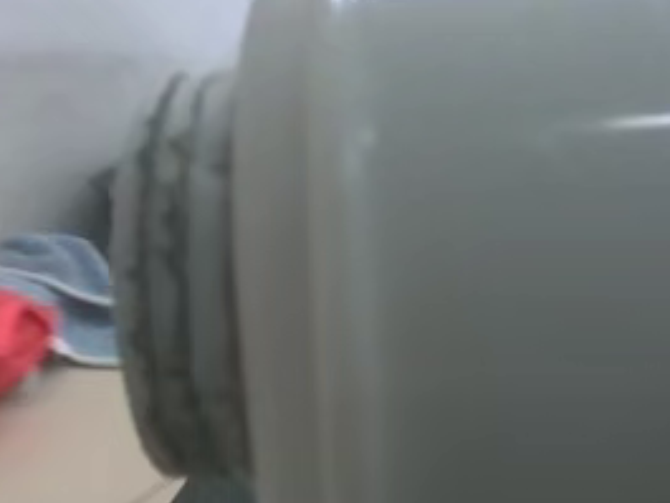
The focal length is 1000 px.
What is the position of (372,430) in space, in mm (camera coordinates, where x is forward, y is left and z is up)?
(53, -2, -10)

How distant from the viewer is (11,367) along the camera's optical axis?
0.556 metres

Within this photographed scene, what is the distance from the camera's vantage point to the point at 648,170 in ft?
0.173

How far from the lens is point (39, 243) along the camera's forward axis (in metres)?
0.827

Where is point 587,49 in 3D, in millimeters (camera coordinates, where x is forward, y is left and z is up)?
(56, -14, 11)

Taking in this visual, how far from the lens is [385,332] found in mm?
52

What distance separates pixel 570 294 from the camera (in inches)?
2.05

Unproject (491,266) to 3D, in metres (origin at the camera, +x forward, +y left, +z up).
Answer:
(0.052, -0.008, -0.001)

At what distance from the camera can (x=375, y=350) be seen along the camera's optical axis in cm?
5.2

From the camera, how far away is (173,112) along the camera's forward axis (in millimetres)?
61

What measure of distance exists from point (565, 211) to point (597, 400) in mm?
10

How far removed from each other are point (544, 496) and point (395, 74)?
0.025 m

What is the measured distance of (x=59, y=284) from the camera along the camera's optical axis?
28.62 inches

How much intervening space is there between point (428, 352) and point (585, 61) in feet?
0.060

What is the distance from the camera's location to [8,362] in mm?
553
